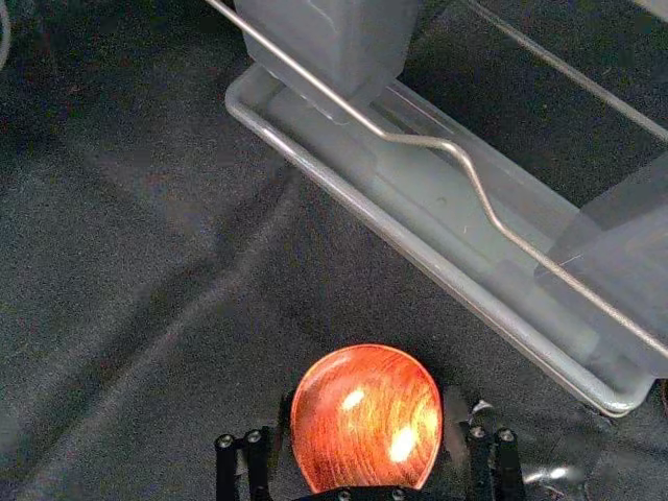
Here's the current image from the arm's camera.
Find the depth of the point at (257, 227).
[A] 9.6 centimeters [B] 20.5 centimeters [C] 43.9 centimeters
[B] 20.5 centimeters
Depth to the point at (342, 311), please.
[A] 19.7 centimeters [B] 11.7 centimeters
[A] 19.7 centimeters
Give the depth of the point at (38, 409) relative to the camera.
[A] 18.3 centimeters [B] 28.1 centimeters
[A] 18.3 centimeters
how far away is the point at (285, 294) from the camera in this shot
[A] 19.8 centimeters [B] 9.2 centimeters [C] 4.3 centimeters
[A] 19.8 centimeters
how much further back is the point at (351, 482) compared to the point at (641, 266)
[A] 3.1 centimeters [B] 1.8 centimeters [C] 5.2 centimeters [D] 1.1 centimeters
[C] 5.2 centimeters
